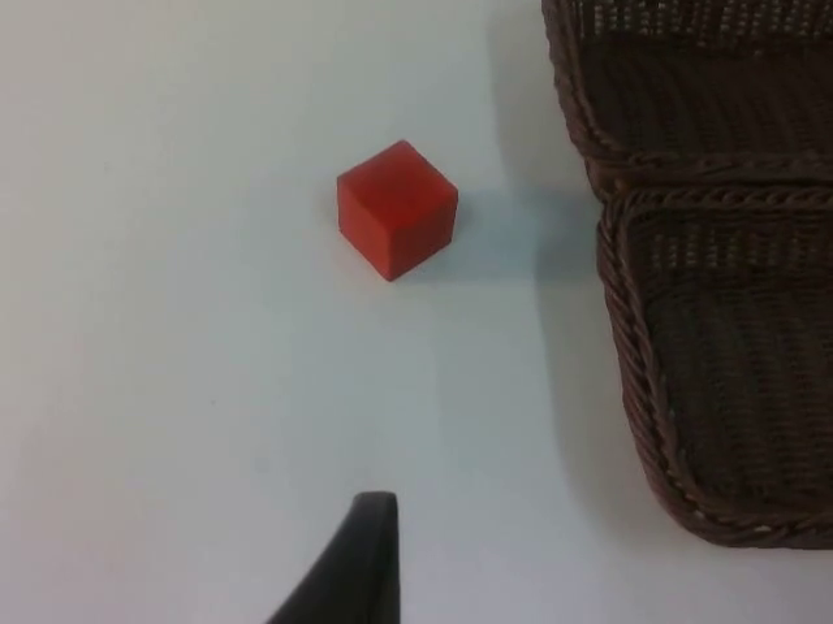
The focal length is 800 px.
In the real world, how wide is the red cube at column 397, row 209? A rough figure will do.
Roughly 66 mm
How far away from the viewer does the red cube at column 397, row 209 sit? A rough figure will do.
Roughly 429 mm
